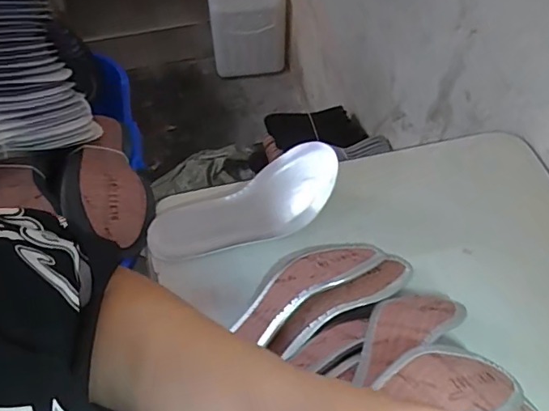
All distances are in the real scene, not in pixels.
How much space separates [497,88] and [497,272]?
0.289m

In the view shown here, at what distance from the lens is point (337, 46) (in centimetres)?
132.1

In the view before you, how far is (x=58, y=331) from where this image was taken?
0.282 meters

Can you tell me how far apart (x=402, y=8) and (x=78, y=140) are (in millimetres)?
609

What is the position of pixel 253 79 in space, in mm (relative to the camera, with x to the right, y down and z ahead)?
(-76, -456, 1766)

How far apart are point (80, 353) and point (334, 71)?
1197mm

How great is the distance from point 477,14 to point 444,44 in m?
0.084

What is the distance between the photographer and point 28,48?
60.6 centimetres

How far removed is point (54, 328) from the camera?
27.9cm

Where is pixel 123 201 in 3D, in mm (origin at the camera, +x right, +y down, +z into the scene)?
(-187, -5, 592)

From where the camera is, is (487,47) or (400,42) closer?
(487,47)

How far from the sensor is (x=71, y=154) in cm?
63.1

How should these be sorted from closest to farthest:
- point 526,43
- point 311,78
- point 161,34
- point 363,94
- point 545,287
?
point 545,287
point 526,43
point 363,94
point 311,78
point 161,34

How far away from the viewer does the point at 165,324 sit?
1.080 feet

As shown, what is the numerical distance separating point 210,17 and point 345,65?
0.531m

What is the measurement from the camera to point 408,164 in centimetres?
64.6

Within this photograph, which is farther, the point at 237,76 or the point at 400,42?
the point at 237,76

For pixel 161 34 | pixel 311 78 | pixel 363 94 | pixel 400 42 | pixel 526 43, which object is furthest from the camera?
pixel 161 34

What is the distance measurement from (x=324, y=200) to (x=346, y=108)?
714 millimetres

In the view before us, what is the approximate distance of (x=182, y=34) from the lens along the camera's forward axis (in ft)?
5.530

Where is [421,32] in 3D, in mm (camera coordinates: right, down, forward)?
(246, -290, 836)

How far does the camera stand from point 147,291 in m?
0.355
